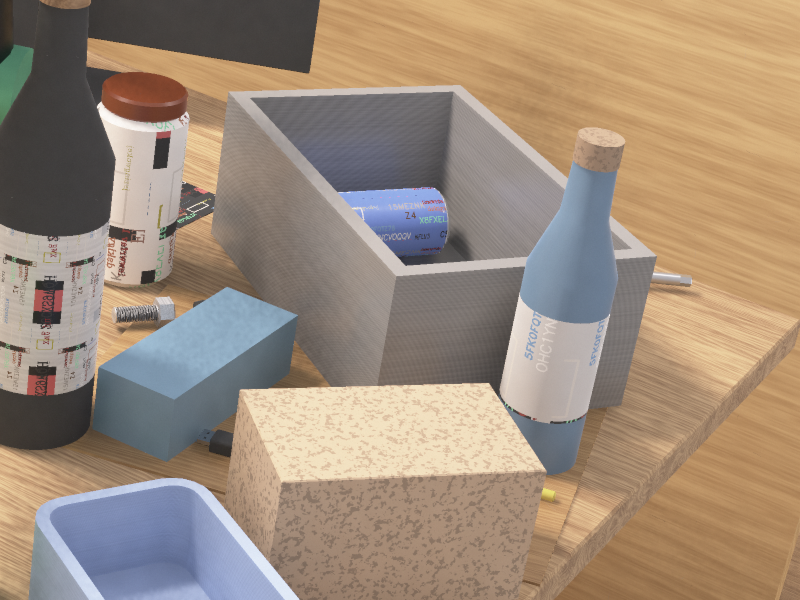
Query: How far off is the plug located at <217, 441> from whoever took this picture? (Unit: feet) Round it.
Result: It's 4 feet away.
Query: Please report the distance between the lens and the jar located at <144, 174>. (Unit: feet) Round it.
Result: Roughly 5 feet from the viewpoint.
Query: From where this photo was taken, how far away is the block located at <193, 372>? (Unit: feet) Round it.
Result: The camera is 4 feet from the block located at <193, 372>.
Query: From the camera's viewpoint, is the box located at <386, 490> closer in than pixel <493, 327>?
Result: Yes
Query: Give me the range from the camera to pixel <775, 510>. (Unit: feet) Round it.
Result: Looks like 6 feet.
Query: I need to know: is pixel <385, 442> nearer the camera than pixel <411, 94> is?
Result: Yes
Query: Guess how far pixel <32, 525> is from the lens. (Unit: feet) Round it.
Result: I'd say 4 feet.
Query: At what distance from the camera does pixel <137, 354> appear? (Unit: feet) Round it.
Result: Close to 4 feet.
